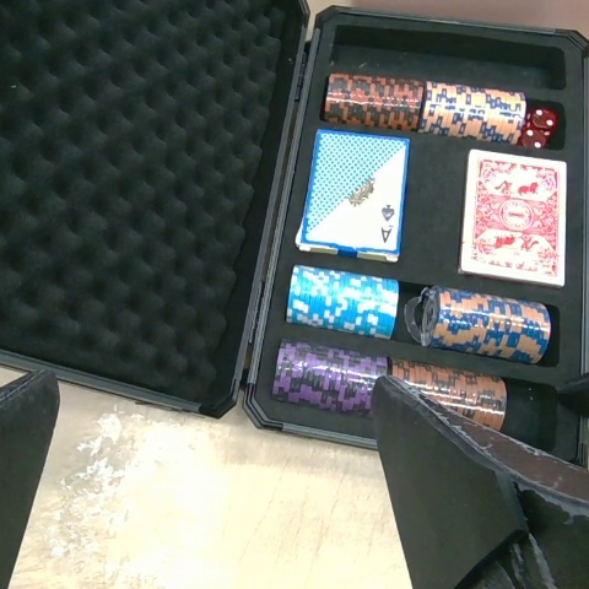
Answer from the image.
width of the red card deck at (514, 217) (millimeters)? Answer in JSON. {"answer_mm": 66}
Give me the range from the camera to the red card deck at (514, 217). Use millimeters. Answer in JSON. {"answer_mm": 350}
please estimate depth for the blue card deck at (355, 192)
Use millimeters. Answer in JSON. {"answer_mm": 362}
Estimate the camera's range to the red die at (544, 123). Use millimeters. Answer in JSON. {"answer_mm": 383}
